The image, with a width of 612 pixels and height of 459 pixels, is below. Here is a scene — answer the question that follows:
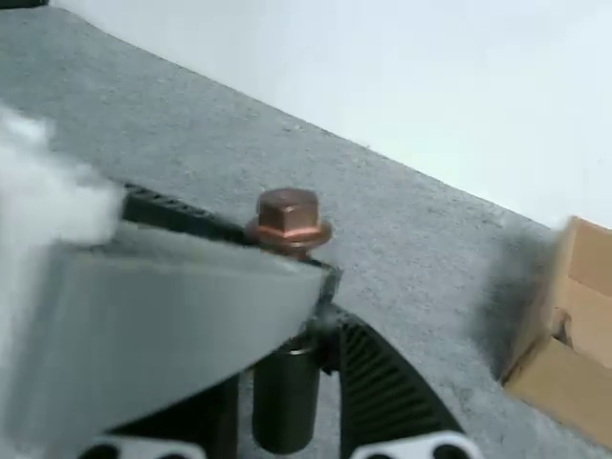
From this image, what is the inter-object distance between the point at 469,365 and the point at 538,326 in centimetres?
4.5

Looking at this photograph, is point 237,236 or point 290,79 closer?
point 237,236

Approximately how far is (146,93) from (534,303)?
41.6 centimetres

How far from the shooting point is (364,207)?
37.1 centimetres

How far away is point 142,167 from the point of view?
348mm

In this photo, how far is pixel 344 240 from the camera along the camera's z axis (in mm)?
328

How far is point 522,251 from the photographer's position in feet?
1.210

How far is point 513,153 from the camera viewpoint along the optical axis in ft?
1.321

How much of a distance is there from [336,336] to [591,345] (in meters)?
0.260

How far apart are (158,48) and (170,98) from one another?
142mm

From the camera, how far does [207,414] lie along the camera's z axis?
0.261 feet

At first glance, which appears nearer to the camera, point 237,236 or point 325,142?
point 237,236

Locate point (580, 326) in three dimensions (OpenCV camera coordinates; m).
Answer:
(0.186, 0.068, 0.306)

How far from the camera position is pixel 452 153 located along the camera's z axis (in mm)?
430

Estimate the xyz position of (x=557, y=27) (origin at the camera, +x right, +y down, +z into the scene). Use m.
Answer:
(0.193, -0.163, 0.347)

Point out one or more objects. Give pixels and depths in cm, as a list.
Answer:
- black cylindrical sleeve [285,397]: 11.1 cm

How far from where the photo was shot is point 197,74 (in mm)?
536

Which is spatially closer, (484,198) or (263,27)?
(484,198)
